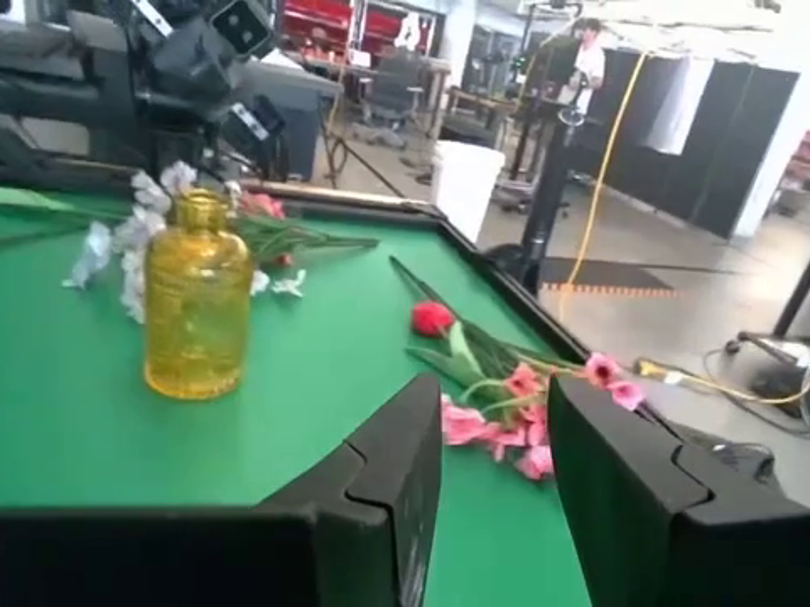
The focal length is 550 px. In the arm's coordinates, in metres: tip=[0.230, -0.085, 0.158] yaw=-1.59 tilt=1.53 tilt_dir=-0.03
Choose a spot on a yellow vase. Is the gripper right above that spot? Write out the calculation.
Yellow vase: pixel (198, 304)
Where the gripper would land: below the image
Gap right in the image ≈ -0.138 m
Gap up in the image ≈ 0.205 m
Image right, in the arm's axes = (cos(yaw), sin(yaw)) = (cos(-1.59), sin(-1.59)) = (-0.019, -1.000)
Image up, in the arm's axes = (-sin(yaw), cos(yaw)) = (1.000, -0.019)
Move = gap right * image right + gap up * image up = -0.138 * (-0.019, -1.000) + 0.205 * (1.000, -0.019) = (0.208, 0.134) m
Target = tip + move = (0.230, -0.085) + (0.208, 0.134) = (0.438, 0.049) m
Distance to move = sqrt(0.208^2 + 0.134^2) = 0.247 m
Lined up (within 0.02 m)? 0.247 >= 0.02, so no
